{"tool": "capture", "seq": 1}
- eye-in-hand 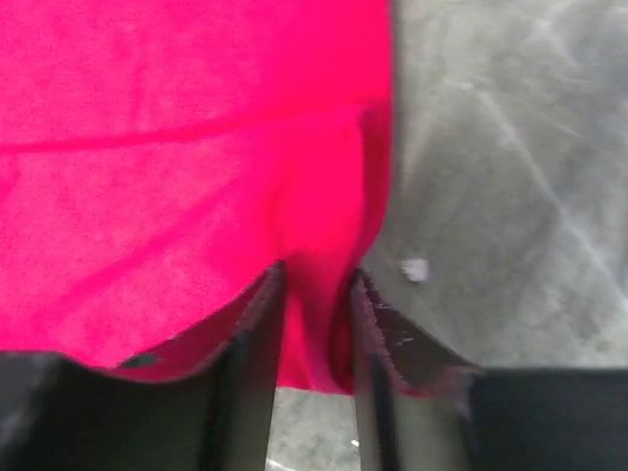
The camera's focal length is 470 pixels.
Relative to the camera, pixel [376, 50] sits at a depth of 139 millimeters.
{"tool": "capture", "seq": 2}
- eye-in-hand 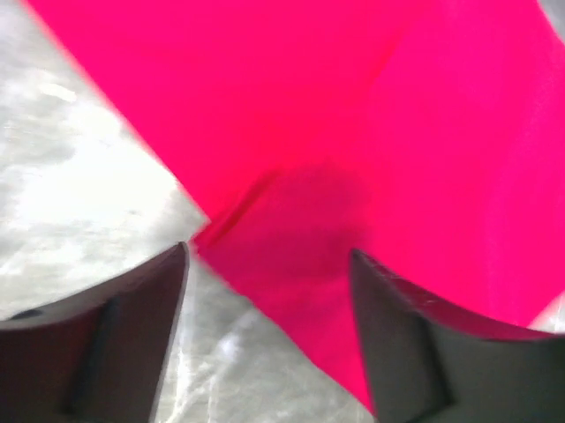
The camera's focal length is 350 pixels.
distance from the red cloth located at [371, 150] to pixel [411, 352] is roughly 163 millimeters
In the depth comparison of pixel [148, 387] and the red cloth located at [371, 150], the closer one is pixel [148, 387].
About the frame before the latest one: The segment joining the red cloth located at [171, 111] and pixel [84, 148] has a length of 36 millimeters.
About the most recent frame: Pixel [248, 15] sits 205 millimeters from the camera.
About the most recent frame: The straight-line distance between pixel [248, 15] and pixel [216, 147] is 82 millimeters.
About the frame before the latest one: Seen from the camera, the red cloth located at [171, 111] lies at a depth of 159 millimeters.
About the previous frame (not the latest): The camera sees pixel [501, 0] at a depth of 130 millimeters.
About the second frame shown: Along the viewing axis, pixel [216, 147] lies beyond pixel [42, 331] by 145 millimeters.
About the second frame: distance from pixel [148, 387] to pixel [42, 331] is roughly 59 millimeters
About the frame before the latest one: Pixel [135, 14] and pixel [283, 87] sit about 59 millimeters from each other.
